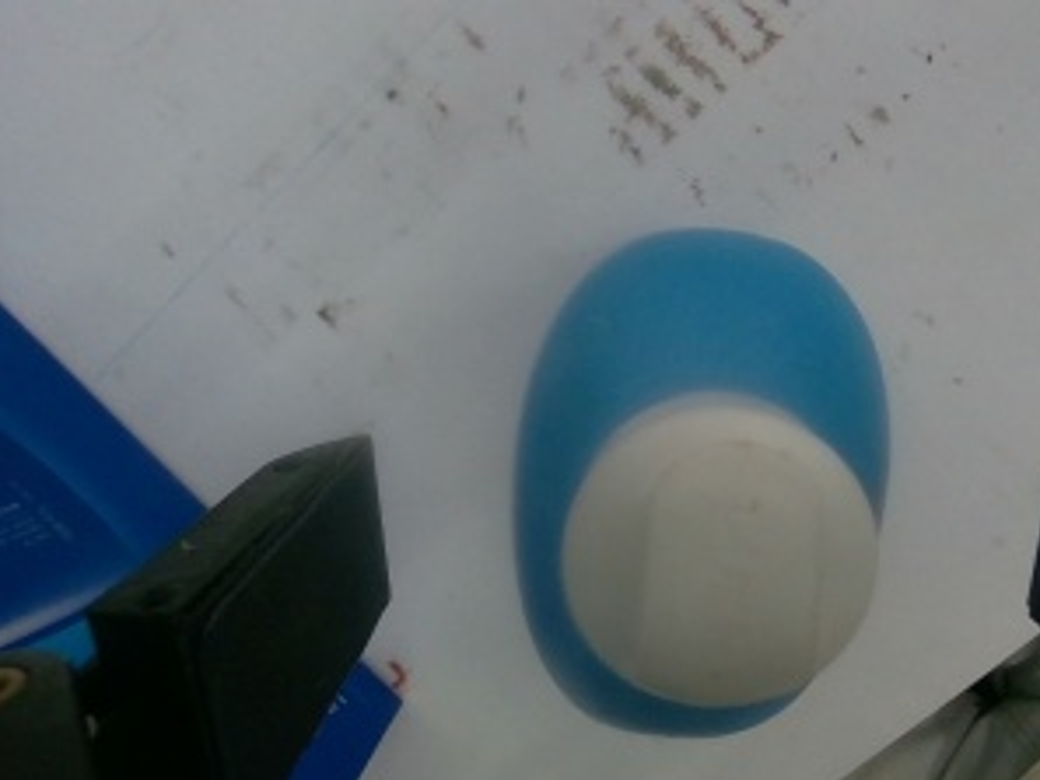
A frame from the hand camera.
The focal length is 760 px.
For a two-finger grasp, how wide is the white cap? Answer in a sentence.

In reality, the white cap is 3.1 cm wide.

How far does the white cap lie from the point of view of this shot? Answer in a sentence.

By my estimate, the white cap is 7.0 cm from the camera.

